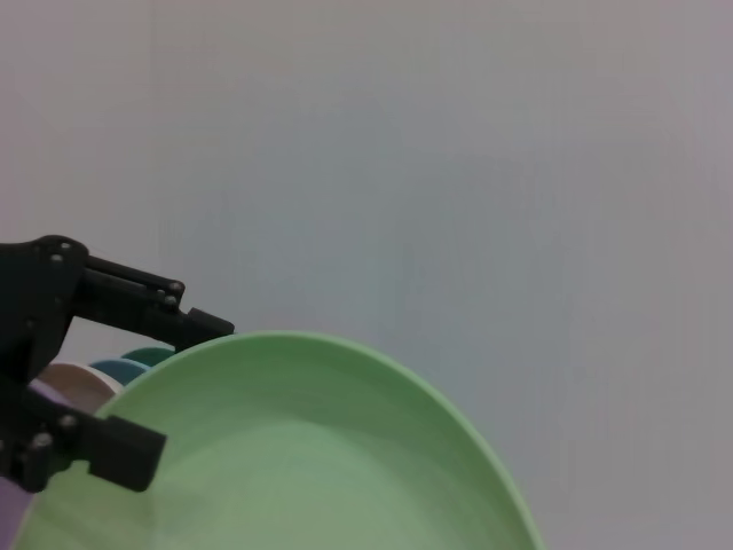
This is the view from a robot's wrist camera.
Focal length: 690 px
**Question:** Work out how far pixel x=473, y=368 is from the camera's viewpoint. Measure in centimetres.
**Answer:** Approximately 45.7 centimetres.

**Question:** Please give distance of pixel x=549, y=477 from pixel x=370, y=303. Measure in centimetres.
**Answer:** Approximately 16.4 centimetres.

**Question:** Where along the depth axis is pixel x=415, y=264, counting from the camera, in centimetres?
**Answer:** Approximately 47.0 centimetres.

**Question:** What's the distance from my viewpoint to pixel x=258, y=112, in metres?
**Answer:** Approximately 0.508 metres.

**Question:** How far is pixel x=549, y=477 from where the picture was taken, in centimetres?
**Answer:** Approximately 44.1 centimetres.

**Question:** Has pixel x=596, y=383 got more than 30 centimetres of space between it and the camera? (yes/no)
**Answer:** Yes.

